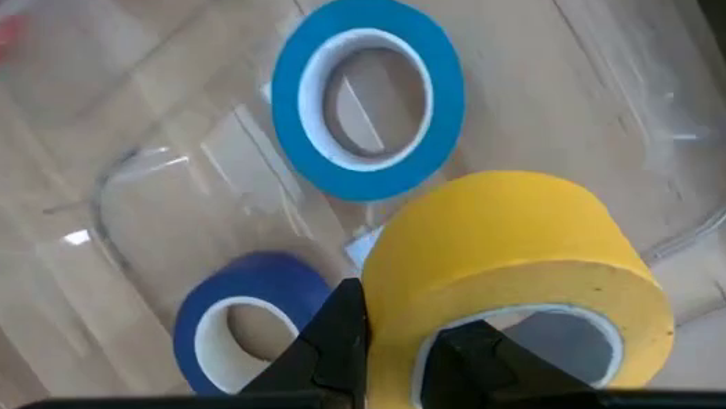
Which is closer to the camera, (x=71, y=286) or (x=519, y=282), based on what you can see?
(x=519, y=282)

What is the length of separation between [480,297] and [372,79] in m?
0.110

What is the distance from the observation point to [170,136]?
181 millimetres

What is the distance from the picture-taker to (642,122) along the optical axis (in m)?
0.156

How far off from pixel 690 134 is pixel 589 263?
117 millimetres

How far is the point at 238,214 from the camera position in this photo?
0.184 meters

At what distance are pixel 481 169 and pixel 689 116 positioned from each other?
7.0 centimetres

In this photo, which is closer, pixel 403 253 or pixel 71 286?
pixel 403 253

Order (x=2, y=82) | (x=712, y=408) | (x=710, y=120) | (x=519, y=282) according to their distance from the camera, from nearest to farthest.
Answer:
(x=712, y=408), (x=519, y=282), (x=710, y=120), (x=2, y=82)

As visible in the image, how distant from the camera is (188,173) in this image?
18.3 cm

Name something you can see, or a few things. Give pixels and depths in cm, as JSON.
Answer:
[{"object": "light blue tape", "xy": [368, 93], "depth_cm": 16.6}, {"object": "darker blue tape", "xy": [246, 322], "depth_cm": 17.7}, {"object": "yellow tape", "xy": [522, 289], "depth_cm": 7.5}]

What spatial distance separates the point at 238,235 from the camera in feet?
0.609

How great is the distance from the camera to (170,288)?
195 millimetres

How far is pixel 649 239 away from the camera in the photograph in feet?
0.537

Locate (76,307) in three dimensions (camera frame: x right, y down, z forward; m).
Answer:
(-0.136, 0.049, 0.204)

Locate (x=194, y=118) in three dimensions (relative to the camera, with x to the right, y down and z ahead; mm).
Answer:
(-68, -35, 179)

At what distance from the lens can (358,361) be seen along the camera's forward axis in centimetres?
6.7

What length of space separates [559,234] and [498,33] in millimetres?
105
